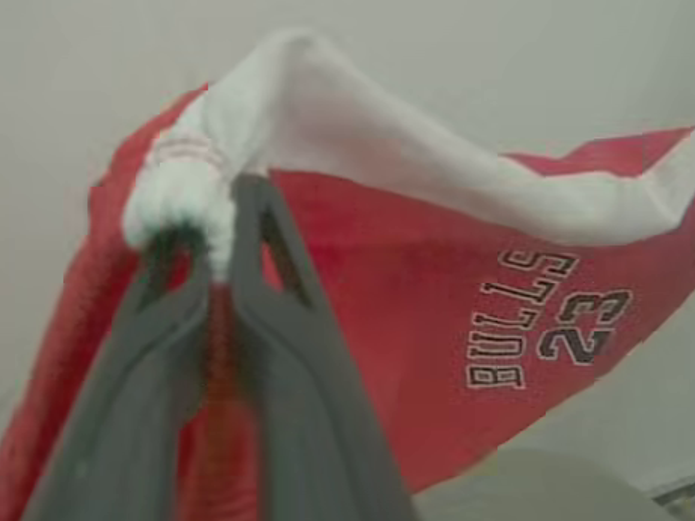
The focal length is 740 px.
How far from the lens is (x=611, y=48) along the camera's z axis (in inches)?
27.49

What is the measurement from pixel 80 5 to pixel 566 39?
437 mm

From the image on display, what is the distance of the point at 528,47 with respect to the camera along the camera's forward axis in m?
0.626

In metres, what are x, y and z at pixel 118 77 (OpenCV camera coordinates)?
(-0.131, -0.106, 0.404)

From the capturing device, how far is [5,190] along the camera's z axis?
386mm

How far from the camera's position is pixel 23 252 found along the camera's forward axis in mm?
409

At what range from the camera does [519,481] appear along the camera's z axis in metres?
0.647

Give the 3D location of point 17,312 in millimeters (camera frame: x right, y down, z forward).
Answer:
(-198, 33, 422)

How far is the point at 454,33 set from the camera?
22.31 inches

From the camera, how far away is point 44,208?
0.406m

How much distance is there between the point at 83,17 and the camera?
37.5cm

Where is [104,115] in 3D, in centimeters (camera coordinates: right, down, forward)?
(-14.0, -8.4, 40.6)

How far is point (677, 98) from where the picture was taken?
805 mm
